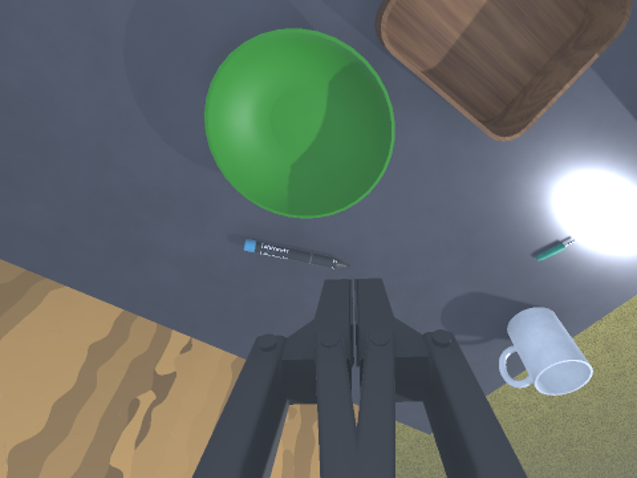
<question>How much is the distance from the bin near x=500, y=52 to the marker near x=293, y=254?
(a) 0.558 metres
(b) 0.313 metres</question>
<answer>(b) 0.313 metres</answer>
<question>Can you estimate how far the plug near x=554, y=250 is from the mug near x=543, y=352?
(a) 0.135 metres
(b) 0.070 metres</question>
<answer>(a) 0.135 metres</answer>
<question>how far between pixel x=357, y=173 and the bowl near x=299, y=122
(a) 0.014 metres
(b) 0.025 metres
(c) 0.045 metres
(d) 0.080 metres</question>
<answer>(d) 0.080 metres</answer>
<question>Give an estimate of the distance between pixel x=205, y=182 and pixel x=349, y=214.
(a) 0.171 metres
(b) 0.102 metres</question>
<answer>(a) 0.171 metres</answer>
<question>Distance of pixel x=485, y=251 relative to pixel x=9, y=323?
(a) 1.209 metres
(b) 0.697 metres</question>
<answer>(b) 0.697 metres</answer>
